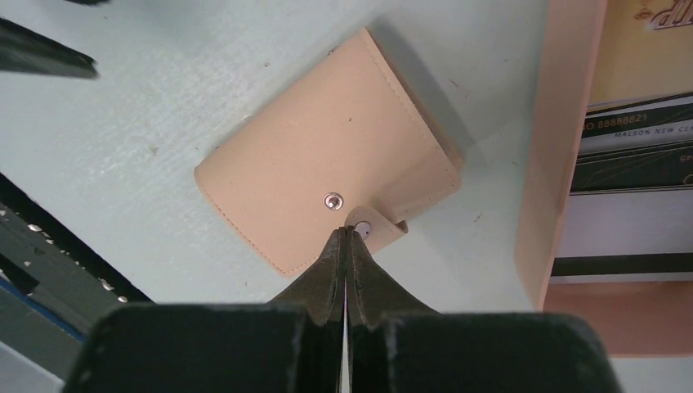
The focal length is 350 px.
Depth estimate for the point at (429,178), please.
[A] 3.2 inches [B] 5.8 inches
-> [B] 5.8 inches
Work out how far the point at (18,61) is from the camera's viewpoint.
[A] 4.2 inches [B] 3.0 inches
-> [A] 4.2 inches
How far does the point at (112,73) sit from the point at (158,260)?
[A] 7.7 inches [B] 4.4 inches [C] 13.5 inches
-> [B] 4.4 inches
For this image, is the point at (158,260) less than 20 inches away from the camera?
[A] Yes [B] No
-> [A] Yes
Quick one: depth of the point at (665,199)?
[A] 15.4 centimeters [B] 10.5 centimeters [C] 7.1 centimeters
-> [A] 15.4 centimeters
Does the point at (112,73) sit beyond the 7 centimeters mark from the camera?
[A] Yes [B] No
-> [A] Yes
